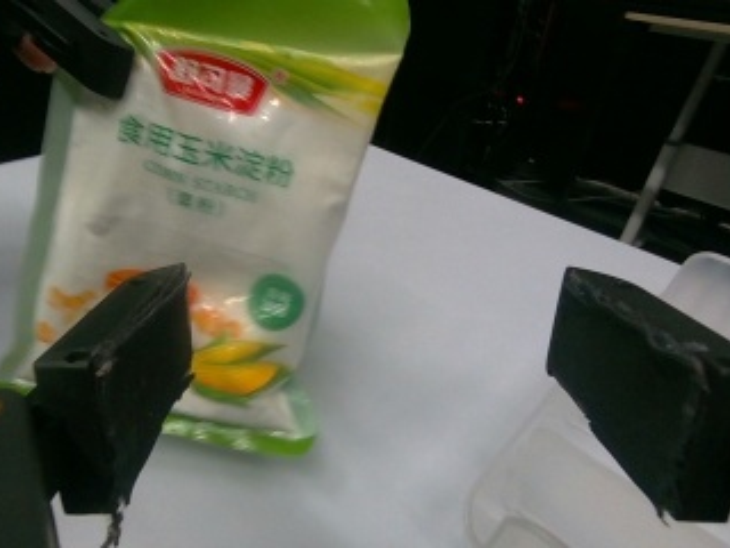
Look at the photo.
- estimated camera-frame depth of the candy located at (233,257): Not in view
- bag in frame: Yes
